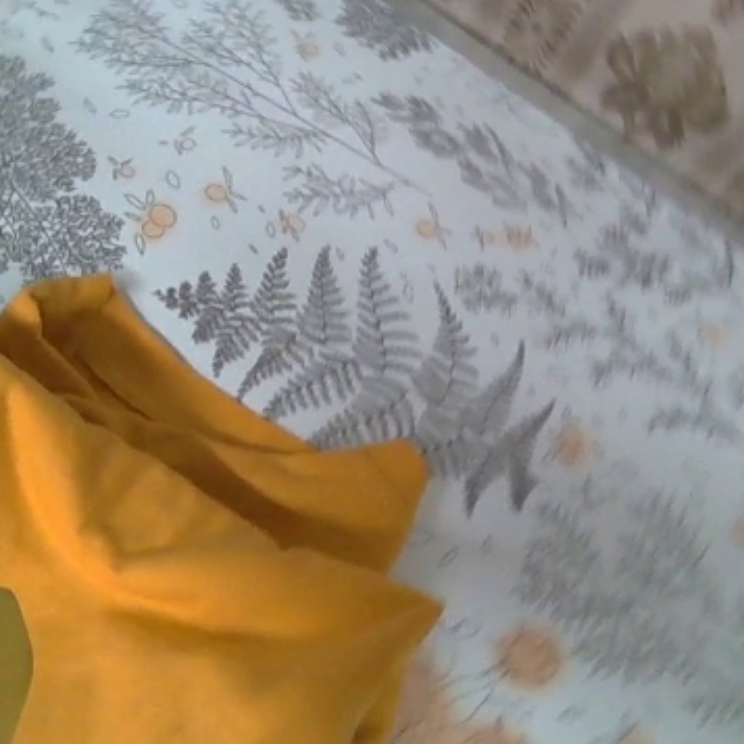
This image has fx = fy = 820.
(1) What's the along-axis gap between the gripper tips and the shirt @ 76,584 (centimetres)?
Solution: 9.4 centimetres.
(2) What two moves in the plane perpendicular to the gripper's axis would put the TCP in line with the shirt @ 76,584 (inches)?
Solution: 3.3 inches to the left and 3.3 inches down.
